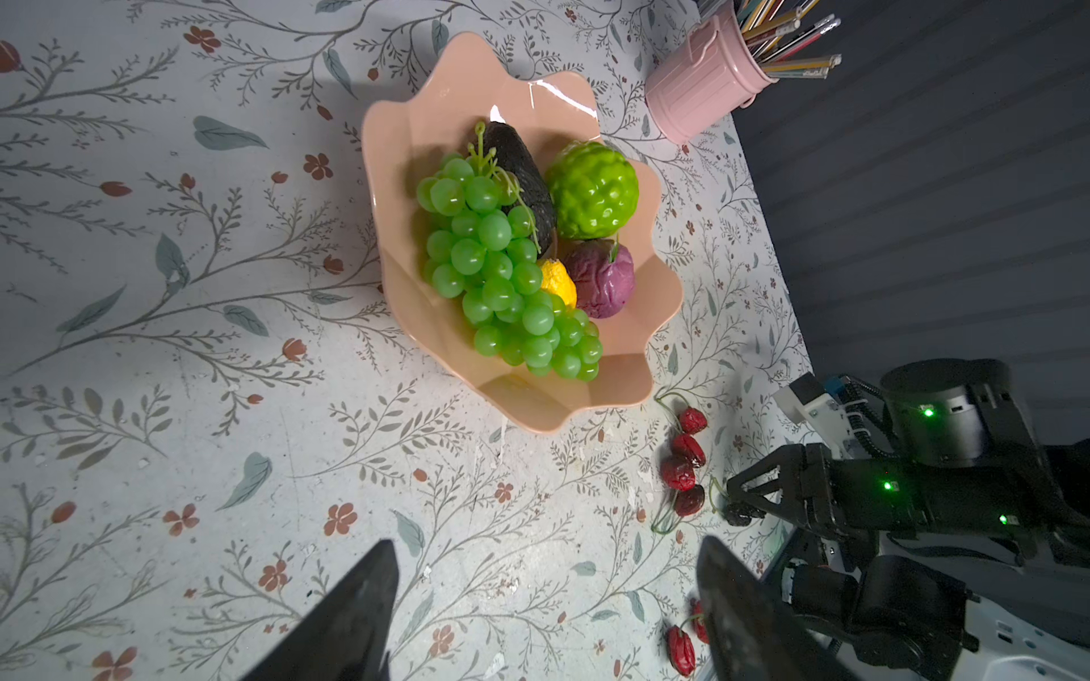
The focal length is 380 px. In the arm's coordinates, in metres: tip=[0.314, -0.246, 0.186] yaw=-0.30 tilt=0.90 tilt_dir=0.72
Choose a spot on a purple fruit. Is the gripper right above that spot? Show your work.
Purple fruit: at (603, 280)
Going straight down, the gripper lands at: (383, 498)
Error right in the image: about 0.123 m
Error up in the image: about 0.137 m
Image right, in the arm's axes = (cos(yaw), sin(yaw)) = (cos(-0.30), sin(-0.30)) = (0.955, -0.296)
Image up, in the arm's axes = (-sin(yaw), cos(yaw)) = (0.296, 0.955)
Move = error right * image right + error up * image up = 0.123 * (0.955, -0.296) + 0.137 * (0.296, 0.955) = (0.158, 0.094) m
Target = tip + move = (0.314, -0.246) + (0.158, 0.094) = (0.472, -0.152) m
Length of the move = sqrt(0.158^2 + 0.094^2) = 0.184 m
Lined up (within 0.02 m)? 0.184 >= 0.02, so no
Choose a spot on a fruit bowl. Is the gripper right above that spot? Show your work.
Fruit bowl: at (418, 129)
Going straight down, the gripper lands at: (383, 498)
Error right in the image: about -0.012 m (measured in the arm's xy plane; from this camera angle, the point appears right of the landing spot)
Error up in the image: about 0.206 m
Image right, in the arm's axes = (cos(yaw), sin(yaw)) = (cos(-0.30), sin(-0.30)) = (0.955, -0.296)
Image up, in the arm's axes = (-sin(yaw), cos(yaw)) = (0.296, 0.955)
Move = error right * image right + error up * image up = -0.012 * (0.955, -0.296) + 0.206 * (0.296, 0.955) = (0.050, 0.200) m
Target = tip + move = (0.314, -0.246) + (0.050, 0.200) = (0.364, -0.046) m
Length of the move = sqrt(0.050^2 + 0.200^2) = 0.206 m
Lined up (within 0.02 m)? 0.206 >= 0.02, so no
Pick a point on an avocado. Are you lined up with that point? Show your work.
Avocado: at (501, 135)
Going straight down, the gripper lands at: (383, 498)
Error right in the image: about 0.038 m
Error up in the image: about 0.216 m
Image right, in the arm's axes = (cos(yaw), sin(yaw)) = (cos(-0.30), sin(-0.30)) = (0.955, -0.296)
Image up, in the arm's axes = (-sin(yaw), cos(yaw)) = (0.296, 0.955)
Move = error right * image right + error up * image up = 0.038 * (0.955, -0.296) + 0.216 * (0.296, 0.955) = (0.100, 0.195) m
Target = tip + move = (0.314, -0.246) + (0.100, 0.195) = (0.414, -0.051) m
Length of the move = sqrt(0.100^2 + 0.195^2) = 0.219 m
Lined up (within 0.02 m)? 0.219 >= 0.02, so no
